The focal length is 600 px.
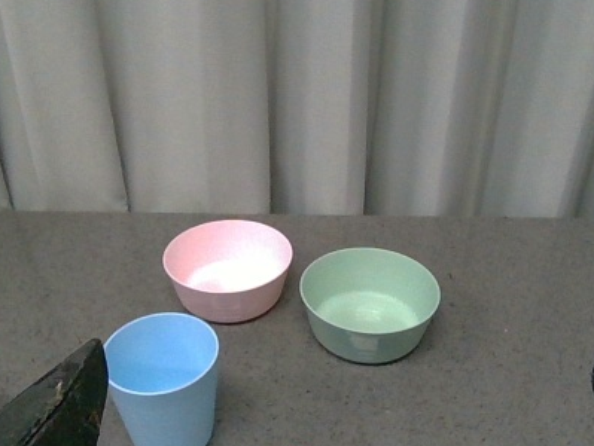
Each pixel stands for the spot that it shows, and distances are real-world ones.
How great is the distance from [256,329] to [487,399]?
0.204m

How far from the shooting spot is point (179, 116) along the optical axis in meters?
0.661

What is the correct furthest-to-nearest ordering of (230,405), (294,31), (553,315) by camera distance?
(294,31) > (553,315) > (230,405)

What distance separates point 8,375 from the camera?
48.8cm

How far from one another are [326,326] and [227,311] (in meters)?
0.097

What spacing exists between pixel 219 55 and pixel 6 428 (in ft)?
1.892

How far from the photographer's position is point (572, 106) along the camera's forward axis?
65.3cm

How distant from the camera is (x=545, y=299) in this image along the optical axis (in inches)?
22.83

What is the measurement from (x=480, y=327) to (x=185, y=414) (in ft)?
0.946

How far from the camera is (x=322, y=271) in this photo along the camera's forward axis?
55.1 centimetres

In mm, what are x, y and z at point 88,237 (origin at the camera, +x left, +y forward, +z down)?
(239, 676, 16)

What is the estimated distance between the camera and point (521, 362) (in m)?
0.503

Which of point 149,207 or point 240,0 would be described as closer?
point 240,0

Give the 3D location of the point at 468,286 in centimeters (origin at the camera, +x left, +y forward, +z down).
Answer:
(-17.2, 59.7, 6.4)

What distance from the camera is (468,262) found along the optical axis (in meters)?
0.635

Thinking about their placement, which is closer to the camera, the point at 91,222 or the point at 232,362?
the point at 232,362

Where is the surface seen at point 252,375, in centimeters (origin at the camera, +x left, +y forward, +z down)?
(3.7, 48.9, 12.6)

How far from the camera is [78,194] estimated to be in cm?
71.7

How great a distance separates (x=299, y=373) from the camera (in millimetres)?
489

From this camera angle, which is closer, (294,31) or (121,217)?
(294,31)

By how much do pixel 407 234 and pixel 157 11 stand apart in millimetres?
365

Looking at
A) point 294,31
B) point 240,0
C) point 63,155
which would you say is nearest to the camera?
point 240,0

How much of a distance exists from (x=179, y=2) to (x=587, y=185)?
1.743 feet
